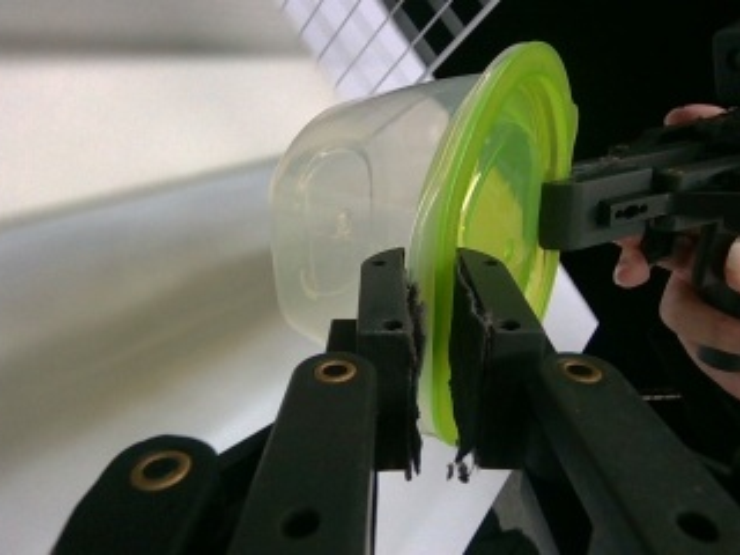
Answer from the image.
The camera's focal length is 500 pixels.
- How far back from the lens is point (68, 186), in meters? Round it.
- I'd estimate 0.22 meters.
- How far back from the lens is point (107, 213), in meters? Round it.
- I'd estimate 0.24 meters.
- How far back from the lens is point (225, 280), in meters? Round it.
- I'd estimate 0.27 meters.
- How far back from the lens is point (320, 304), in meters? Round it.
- I'd estimate 0.17 meters.
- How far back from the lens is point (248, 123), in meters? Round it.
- I'd estimate 0.31 meters.
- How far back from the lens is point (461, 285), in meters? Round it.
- I'd estimate 0.10 meters.
